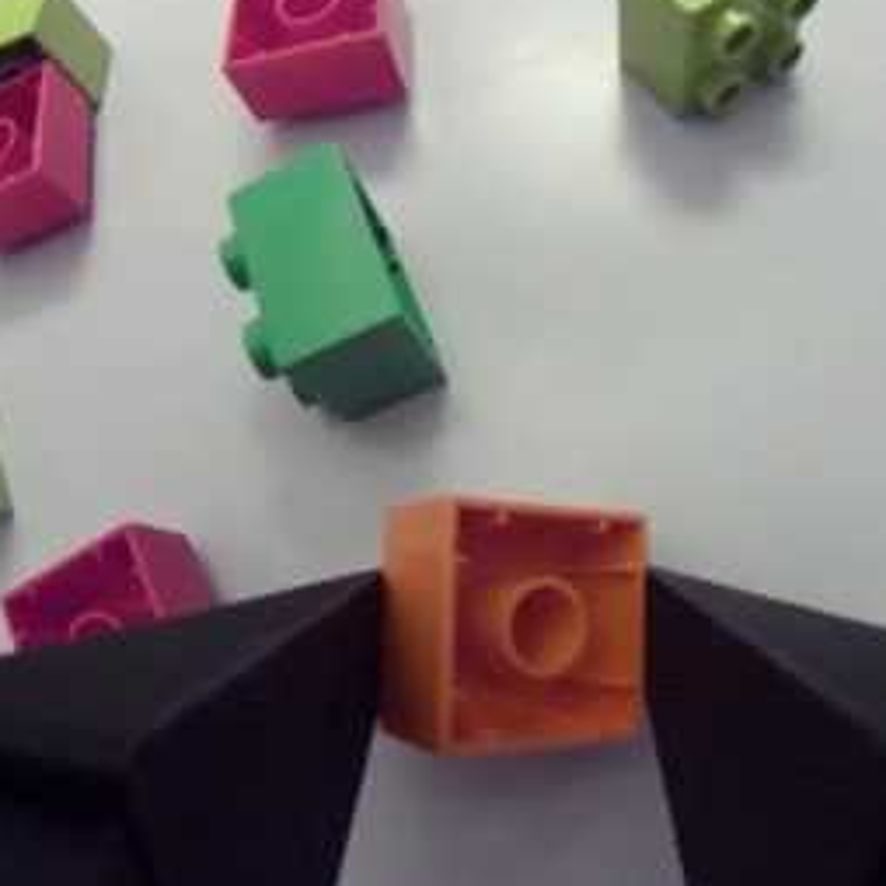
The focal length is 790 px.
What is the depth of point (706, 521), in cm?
12.2
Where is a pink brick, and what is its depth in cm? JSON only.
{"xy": [315, 29], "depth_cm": 13.7}
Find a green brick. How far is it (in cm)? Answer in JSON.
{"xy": [340, 336], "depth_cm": 10.5}
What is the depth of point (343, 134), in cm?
15.1
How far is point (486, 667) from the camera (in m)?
0.096
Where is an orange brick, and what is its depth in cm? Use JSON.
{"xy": [517, 577], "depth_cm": 10.0}
